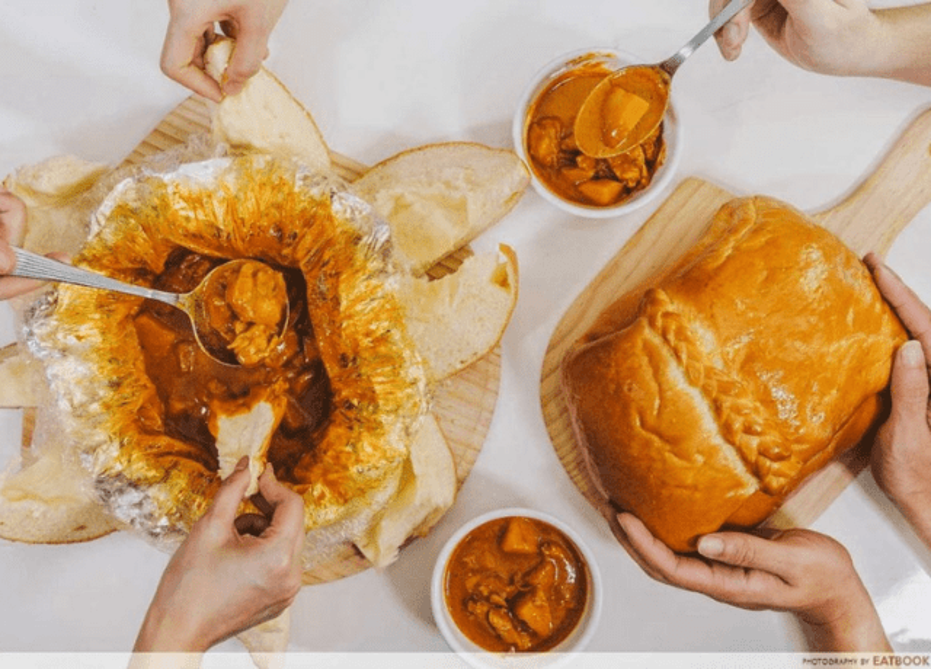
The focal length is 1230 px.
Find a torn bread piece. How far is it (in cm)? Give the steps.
Position in the image: (442, 197)
Edges: (378, 214), (527, 172)
Size in pixels = sqrt((527 - 378)**2 + (214 - 172)**2) = 155 px
Actual size ~ 10.0 cm
Distance from the camera = focal length * actual size / size in pixels = 1230 * 10.0 / 155 = 79.4 cm
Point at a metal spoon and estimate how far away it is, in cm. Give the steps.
Position in the image: (173, 300)
Edges: (16, 259), (284, 329)
Size in pixels = sqrt((284 - 16)**2 + (329 - 259)**2) = 277 px
Actual size ~ 17.1 cm
Distance from the camera = focal length * actual size / size in pixels = 1230 * 17.1 / 277 = 75.9 cm
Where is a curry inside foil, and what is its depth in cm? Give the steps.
Position in the image: (184, 393)
Edges: (47, 294), (428, 402)
Size in pixels = sqrt((428 - 47)**2 + (402 - 294)**2) = 396 px
Actual size ~ 24.5 cm
Distance from the camera = focal length * actual size / size in pixels = 1230 * 24.5 / 396 = 76.1 cm
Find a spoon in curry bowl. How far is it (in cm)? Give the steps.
Position in the image: (211, 306)
Edges: (16, 262), (287, 323)
Size in pixels = sqrt((287 - 16)**2 + (323 - 262)**2) = 278 px
Actual size ~ 17.1 cm
Distance from the camera = focal length * actual size / size in pixels = 1230 * 17.1 / 278 = 75.7 cm
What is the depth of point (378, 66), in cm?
85.8
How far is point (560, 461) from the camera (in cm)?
83.4
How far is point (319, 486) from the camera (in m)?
0.75
